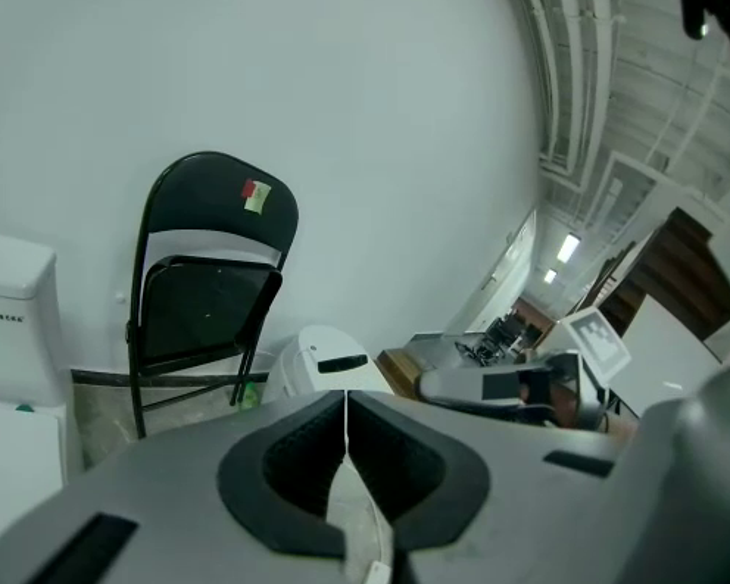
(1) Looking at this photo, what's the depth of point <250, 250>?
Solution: Approximately 67.5 centimetres.
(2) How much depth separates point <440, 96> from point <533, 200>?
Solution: I'd say 158.8 centimetres.
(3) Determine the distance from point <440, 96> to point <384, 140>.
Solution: About 36.8 centimetres apart.
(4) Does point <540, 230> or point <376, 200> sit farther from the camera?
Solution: Looks like point <540, 230>.
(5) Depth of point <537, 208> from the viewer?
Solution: Roughly 263.3 centimetres.
